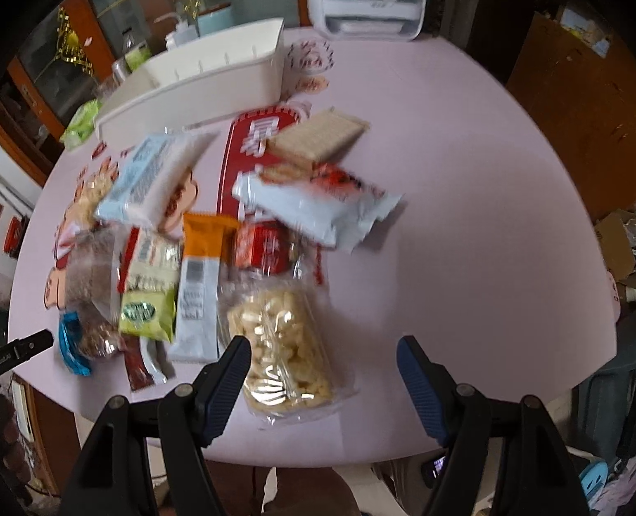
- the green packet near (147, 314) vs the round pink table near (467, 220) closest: green packet
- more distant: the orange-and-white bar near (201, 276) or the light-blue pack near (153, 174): light-blue pack
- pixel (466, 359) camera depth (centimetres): 16.6
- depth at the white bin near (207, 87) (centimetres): 23.8
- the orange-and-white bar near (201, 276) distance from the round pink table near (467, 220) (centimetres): 24.3
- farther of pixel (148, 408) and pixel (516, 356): pixel (516, 356)
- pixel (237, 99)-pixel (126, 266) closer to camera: pixel (126, 266)
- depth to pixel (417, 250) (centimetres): 20.4
